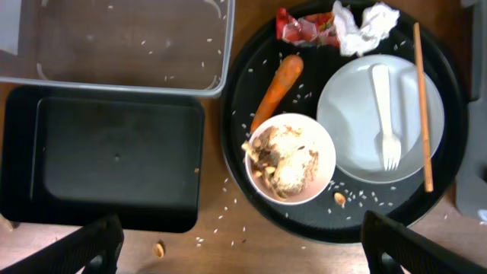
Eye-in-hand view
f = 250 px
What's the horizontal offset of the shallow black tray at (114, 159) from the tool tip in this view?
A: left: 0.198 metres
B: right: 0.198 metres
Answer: A
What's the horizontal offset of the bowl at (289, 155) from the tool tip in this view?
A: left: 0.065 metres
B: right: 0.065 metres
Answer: B
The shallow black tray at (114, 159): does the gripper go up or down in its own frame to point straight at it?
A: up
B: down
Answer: B
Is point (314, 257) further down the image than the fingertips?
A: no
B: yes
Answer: B
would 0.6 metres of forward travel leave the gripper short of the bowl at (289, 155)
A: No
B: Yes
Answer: A
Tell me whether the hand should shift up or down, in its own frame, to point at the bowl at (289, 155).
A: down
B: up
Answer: A
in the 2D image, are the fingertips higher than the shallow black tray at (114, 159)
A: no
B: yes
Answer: A
